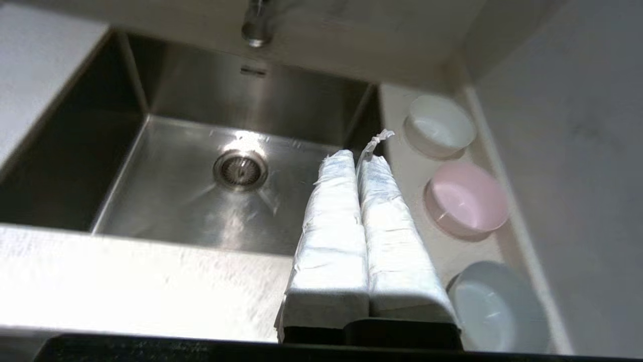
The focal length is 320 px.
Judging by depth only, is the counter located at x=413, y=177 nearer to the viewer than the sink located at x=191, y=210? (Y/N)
Y
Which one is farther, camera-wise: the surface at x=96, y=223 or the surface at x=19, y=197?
surface at x=96, y=223
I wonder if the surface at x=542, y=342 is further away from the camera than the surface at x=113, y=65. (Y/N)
N
